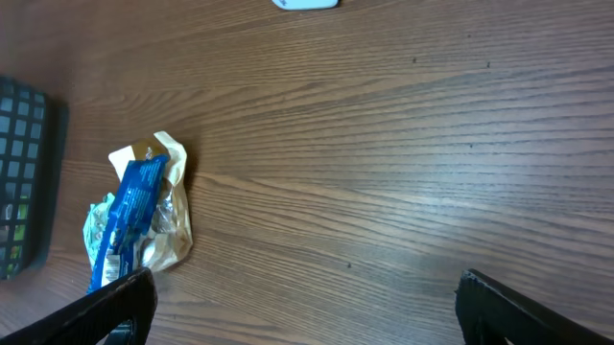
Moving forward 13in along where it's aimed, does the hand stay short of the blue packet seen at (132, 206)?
No
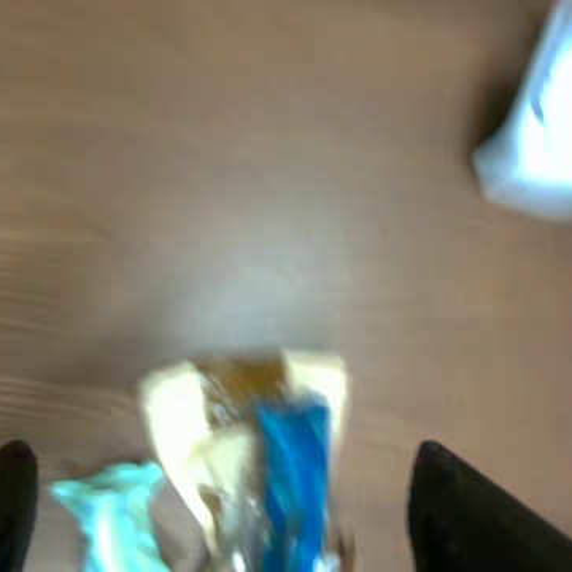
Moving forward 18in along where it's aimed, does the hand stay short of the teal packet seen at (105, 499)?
No
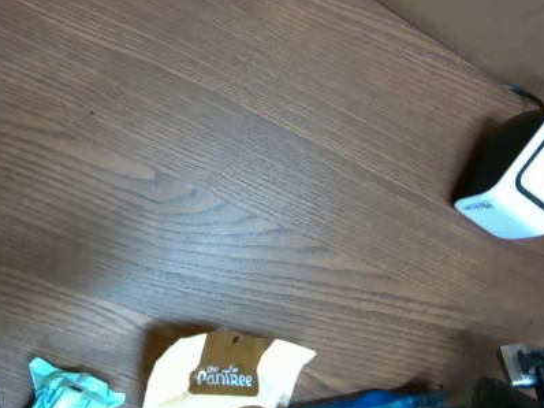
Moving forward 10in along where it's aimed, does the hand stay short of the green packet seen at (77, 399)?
No
